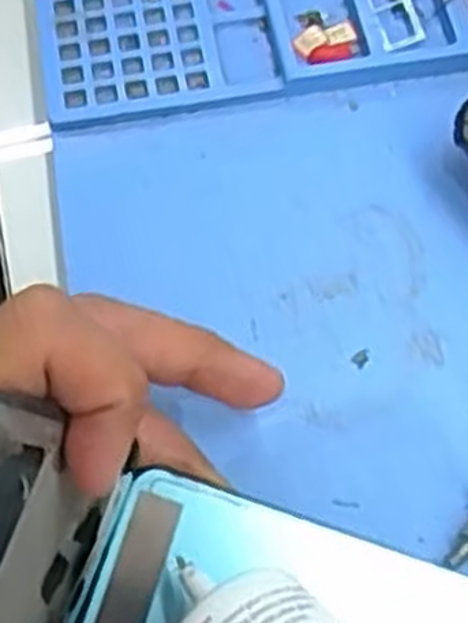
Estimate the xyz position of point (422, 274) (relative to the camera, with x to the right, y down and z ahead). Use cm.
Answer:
(5.8, -1.2, 31.8)

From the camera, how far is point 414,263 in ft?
1.046

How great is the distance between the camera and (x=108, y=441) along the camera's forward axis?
0.221 meters

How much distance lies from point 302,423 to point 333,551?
0.039 meters

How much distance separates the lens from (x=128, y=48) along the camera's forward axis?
344 millimetres

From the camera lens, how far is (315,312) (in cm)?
31.2

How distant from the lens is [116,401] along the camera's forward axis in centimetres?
21.7

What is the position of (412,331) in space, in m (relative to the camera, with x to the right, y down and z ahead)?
(0.053, 0.005, 0.309)

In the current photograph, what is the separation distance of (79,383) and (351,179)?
14.8cm

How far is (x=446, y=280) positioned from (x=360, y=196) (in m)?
0.038

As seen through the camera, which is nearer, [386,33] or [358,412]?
[358,412]

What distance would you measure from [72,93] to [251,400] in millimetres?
129

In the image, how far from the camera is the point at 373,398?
0.990 feet

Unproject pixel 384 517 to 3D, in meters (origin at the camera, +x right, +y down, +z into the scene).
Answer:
(0.040, 0.054, 0.288)

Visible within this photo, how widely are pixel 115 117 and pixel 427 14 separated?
116 millimetres

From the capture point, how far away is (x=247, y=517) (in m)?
0.272

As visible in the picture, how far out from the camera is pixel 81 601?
0.259m

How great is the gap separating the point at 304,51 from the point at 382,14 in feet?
0.105

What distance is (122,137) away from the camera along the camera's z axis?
13.01 inches
